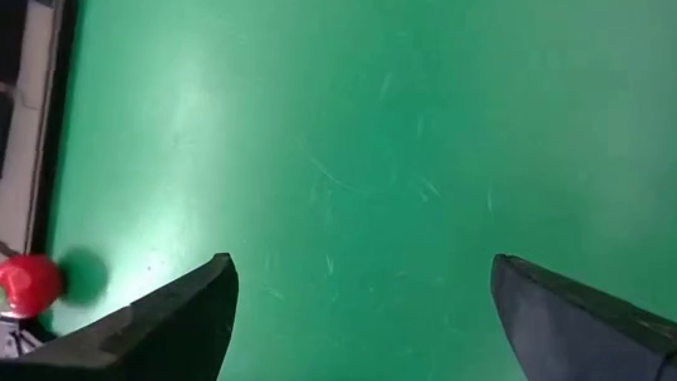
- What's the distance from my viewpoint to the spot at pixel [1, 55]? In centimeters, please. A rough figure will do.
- 232 centimeters
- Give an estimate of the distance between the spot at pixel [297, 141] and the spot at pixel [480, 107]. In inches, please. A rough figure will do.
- 5 inches
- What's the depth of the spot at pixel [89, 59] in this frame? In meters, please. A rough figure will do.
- 0.46 meters
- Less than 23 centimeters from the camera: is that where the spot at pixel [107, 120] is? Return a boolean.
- false
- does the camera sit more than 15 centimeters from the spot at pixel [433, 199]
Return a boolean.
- true
